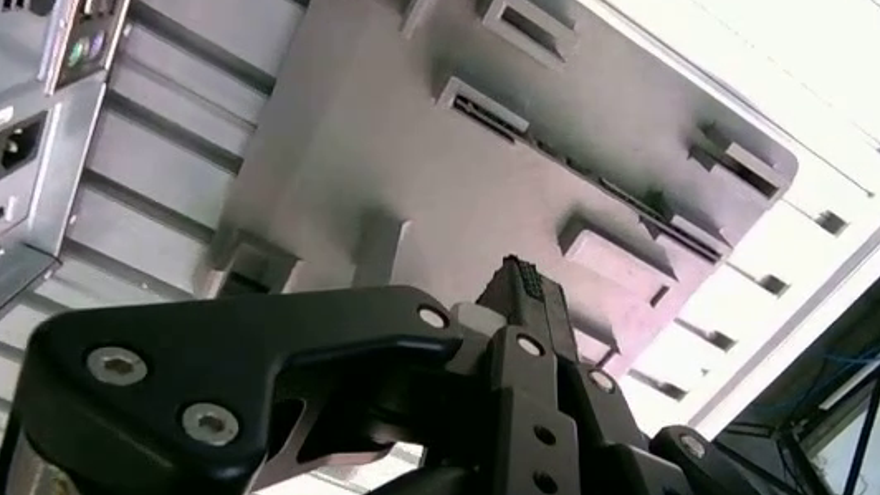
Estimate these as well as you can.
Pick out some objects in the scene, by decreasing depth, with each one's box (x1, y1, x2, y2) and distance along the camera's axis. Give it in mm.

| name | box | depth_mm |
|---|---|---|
| grey metal plate | [88, 113, 233, 225] | 290 |
| grey metal plate | [114, 25, 265, 131] | 269 |

